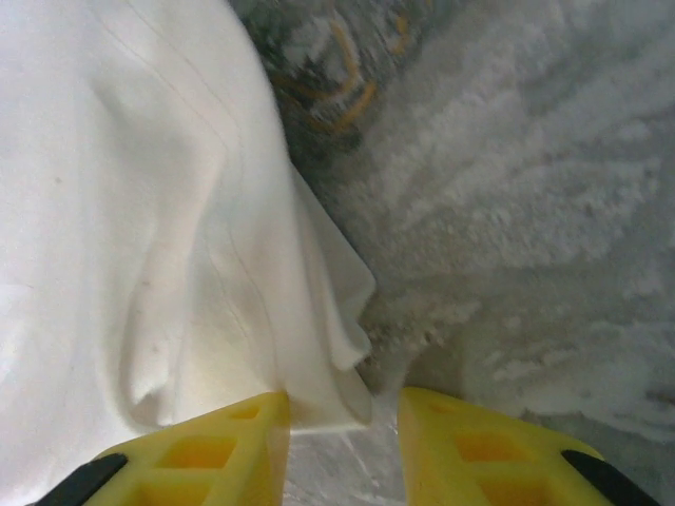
Measured left/right from the fingertips, the fabric at [179, 279] sits 4.4 cm to the left.
In the pointing direction, the distance still to close between the jaws and the fabric at [179, 279] is 2.7 cm.
